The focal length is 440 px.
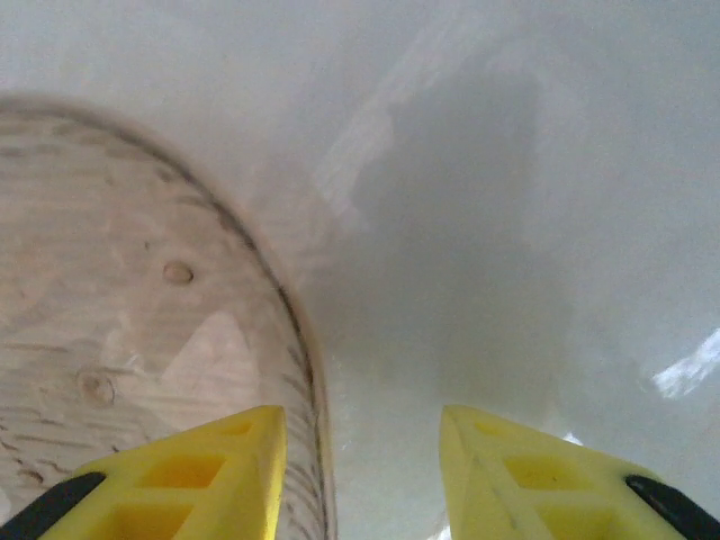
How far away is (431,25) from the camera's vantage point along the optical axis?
8.1 cm

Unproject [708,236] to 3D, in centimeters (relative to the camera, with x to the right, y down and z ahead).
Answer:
(6.5, -0.6, 8.1)

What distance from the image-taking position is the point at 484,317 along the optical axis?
0.093 m

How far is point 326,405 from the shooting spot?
0.105m

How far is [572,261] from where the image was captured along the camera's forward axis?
87mm

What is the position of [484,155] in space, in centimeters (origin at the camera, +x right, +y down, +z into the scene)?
(2.4, -2.2, 8.5)

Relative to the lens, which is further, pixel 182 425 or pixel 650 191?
pixel 182 425

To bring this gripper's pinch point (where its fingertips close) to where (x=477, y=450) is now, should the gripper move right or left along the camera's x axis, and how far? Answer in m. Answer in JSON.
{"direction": "right", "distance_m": 0.018}

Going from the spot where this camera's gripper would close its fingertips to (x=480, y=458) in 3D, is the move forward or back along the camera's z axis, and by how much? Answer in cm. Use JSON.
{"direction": "back", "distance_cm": 2.5}

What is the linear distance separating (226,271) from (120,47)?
52 mm

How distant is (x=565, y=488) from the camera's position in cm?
6.6

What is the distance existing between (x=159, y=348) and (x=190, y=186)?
3.9 centimetres

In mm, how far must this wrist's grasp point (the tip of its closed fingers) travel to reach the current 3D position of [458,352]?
26

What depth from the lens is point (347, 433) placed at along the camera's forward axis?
0.106m

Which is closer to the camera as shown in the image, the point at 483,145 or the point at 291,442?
the point at 483,145

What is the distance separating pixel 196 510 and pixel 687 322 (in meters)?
0.092

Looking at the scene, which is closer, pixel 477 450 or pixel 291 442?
pixel 477 450

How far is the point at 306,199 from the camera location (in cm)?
9.2

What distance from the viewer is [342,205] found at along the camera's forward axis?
0.092 m

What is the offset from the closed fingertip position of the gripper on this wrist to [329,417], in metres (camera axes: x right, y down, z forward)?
(-0.008, 0.002, 0.011)

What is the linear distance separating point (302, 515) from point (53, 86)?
0.387ft

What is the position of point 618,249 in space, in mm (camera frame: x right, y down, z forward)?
(50, -4, 84)

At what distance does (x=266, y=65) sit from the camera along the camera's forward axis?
8.7 cm

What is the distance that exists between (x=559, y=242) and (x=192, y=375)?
86 mm

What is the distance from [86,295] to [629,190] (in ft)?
0.391
